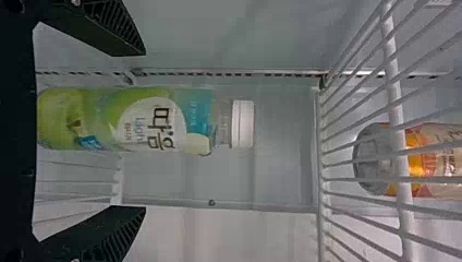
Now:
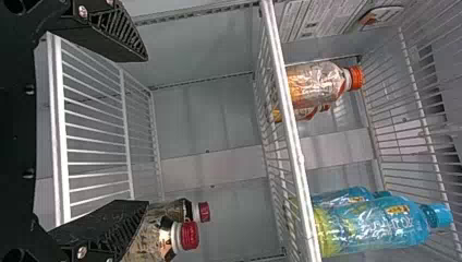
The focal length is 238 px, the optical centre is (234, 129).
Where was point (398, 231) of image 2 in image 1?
out of view
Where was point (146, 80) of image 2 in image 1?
hidden
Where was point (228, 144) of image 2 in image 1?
[251, 198]
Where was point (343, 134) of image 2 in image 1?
out of view
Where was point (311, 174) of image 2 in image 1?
out of view
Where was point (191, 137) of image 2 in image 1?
[188, 170]
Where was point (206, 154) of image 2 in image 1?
[208, 210]
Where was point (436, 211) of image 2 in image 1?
out of view
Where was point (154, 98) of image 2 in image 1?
hidden
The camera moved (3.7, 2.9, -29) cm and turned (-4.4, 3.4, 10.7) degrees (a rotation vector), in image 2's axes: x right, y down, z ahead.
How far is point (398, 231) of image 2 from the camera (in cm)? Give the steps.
In image 1: out of view, so can't triangulate
Depth ~ 31.0 cm
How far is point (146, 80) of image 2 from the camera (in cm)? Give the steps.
In image 1: hidden, so can't triangulate
Depth ~ 56.6 cm
